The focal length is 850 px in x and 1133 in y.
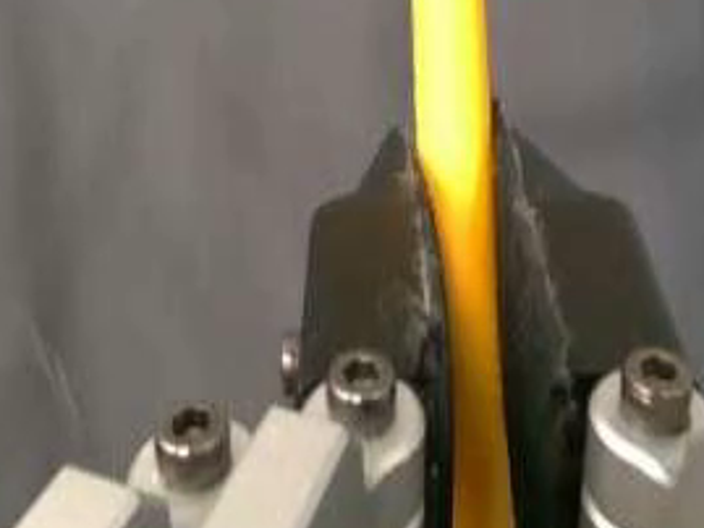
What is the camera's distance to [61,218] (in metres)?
0.22

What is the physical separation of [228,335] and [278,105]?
0.198 feet

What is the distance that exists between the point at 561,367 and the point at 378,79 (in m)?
0.17

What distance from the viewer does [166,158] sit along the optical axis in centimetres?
23.3

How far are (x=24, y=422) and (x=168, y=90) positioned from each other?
8.4 centimetres

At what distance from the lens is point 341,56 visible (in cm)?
25.9

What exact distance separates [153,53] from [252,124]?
35 mm

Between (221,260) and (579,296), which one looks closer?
(579,296)

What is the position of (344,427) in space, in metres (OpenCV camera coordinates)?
(-0.001, 0.012, 0.087)

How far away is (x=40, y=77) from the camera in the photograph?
241 millimetres

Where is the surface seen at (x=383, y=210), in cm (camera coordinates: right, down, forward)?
(0.4, -0.6, 11.3)

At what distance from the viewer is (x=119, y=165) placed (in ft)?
0.76

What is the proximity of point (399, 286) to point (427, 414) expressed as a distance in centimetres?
1.3

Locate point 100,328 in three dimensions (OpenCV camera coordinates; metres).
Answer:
(-0.061, 0.011, 0.208)

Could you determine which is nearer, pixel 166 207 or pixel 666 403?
pixel 666 403

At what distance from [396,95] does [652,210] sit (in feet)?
0.26

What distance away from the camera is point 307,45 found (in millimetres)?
260

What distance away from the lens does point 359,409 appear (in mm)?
86

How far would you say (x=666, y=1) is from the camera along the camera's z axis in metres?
0.29

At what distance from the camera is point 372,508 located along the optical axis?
0.08 meters
